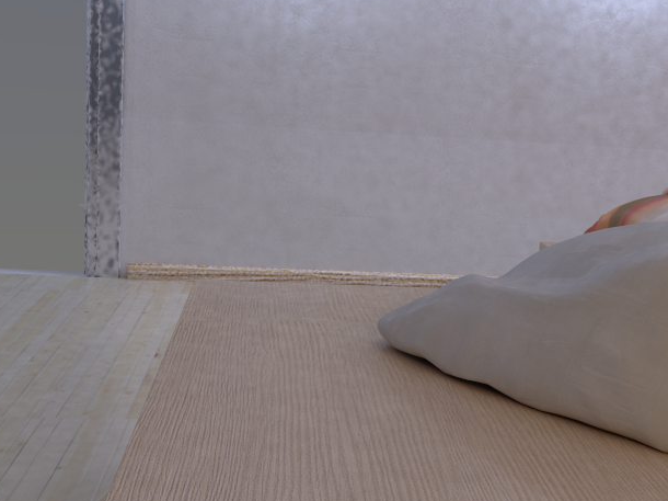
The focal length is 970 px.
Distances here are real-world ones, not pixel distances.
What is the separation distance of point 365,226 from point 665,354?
205 cm

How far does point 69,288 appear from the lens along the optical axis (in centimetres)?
283

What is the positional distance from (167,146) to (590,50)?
4.34 ft

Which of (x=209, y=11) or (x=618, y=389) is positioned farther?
(x=209, y=11)

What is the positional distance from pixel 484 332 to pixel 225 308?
0.46 metres

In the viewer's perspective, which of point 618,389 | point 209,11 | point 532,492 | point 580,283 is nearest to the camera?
point 532,492

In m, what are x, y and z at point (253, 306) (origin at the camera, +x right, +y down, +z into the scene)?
(-0.12, 0.08, 1.48)

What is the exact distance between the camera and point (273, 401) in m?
1.07

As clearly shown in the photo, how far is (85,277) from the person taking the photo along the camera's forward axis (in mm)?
2972

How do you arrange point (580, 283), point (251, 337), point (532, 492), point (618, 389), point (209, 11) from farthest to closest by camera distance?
point (209, 11)
point (251, 337)
point (580, 283)
point (618, 389)
point (532, 492)

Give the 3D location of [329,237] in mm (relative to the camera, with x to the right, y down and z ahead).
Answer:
(-14, -41, 3008)

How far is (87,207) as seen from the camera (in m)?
2.97

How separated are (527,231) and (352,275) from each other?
57cm

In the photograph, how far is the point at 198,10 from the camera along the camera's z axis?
286 cm

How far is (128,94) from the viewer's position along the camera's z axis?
290cm

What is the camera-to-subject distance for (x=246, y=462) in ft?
2.97

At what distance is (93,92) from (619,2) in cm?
160

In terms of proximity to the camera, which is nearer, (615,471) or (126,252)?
(615,471)

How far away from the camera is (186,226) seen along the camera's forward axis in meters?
2.98

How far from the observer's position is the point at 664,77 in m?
2.97

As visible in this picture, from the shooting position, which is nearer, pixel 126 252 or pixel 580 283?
pixel 580 283

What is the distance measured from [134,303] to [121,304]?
0.12 feet

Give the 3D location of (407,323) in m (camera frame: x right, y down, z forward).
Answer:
(0.09, 0.09, 1.24)
